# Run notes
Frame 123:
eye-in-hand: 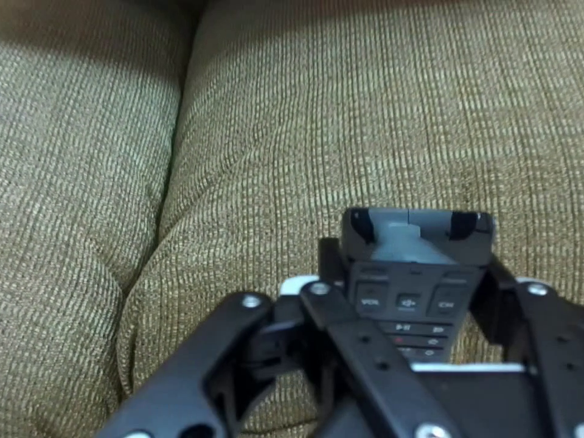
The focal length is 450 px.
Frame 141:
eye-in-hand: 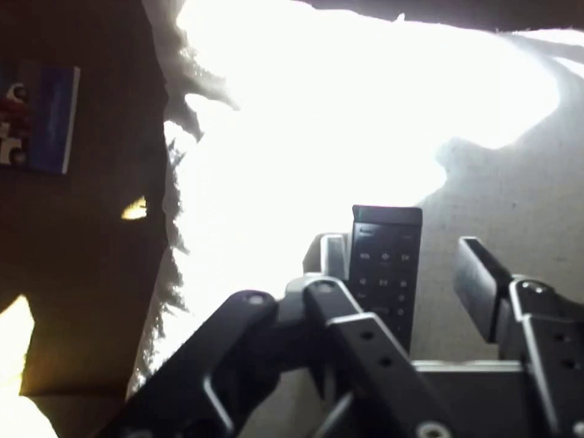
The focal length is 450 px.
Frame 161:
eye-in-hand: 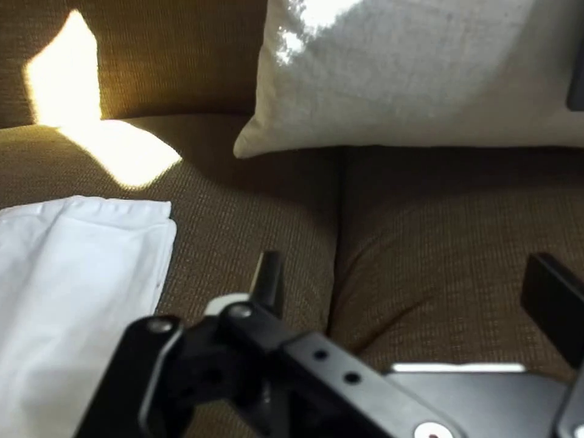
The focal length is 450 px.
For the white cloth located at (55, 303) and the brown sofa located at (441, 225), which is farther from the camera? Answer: the brown sofa
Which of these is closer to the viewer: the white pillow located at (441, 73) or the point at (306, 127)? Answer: the white pillow located at (441, 73)
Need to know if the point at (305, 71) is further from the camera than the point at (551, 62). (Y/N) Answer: Y
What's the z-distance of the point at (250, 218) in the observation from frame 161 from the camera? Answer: 42 centimetres
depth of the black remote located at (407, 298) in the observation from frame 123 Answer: 14 centimetres
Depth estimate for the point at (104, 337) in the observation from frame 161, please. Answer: 33 centimetres
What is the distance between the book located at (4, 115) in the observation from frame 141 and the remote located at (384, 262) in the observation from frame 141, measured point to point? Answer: 66 centimetres
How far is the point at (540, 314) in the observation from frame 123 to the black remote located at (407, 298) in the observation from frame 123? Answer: 4 centimetres
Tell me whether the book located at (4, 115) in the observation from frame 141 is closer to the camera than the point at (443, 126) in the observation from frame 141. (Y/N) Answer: N
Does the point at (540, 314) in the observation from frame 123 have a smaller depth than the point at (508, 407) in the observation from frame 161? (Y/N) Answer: N
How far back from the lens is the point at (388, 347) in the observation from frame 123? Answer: 9 centimetres
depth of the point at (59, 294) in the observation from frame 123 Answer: 28 centimetres
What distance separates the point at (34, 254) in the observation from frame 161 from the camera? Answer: 36 centimetres
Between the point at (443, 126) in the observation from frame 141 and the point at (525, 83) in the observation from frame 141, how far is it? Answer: 7 centimetres
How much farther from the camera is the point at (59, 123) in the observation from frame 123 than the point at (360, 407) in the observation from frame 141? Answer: 24 centimetres
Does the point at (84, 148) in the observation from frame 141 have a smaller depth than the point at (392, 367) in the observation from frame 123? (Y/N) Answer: N
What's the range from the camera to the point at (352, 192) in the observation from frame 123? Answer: 26 centimetres
